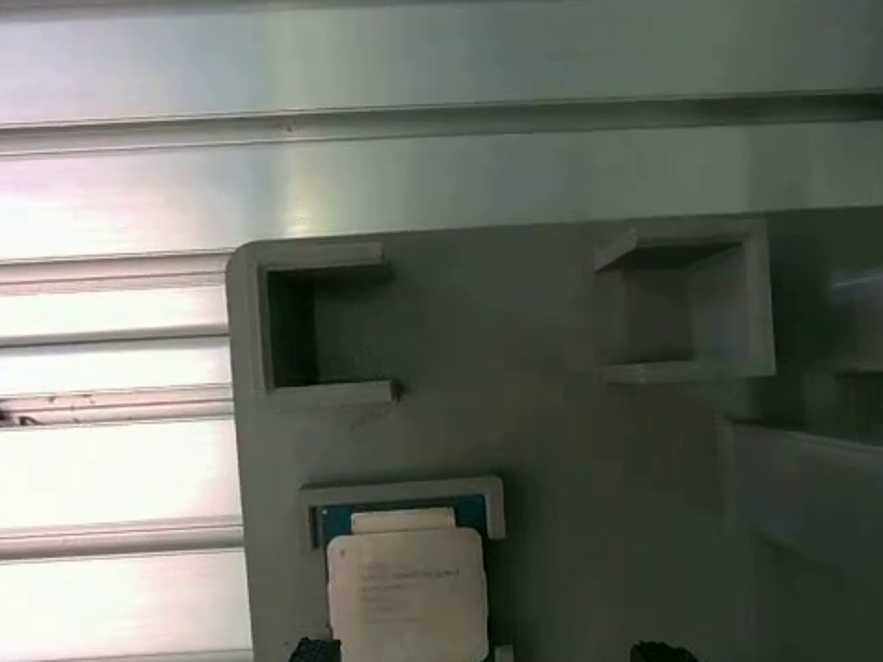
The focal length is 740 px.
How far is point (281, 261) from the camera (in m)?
0.174
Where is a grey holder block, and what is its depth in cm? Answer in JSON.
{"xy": [694, 278], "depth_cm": 20.7}
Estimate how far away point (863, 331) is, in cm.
20.2
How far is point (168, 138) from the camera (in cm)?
21.6
